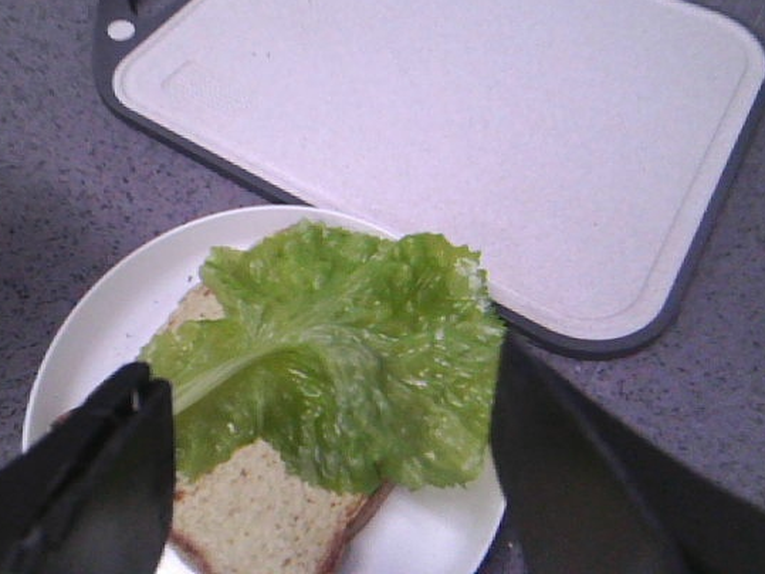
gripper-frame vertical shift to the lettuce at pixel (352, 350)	down by 2.4 inches
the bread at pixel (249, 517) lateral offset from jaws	left by 1.0 inches
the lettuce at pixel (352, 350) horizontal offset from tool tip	right by 0.4 inches
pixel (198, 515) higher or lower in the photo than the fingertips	lower
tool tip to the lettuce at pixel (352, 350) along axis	4.7 inches
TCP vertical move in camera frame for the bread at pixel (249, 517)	down
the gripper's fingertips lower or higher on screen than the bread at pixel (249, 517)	higher
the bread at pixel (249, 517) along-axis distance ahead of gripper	3.6 inches
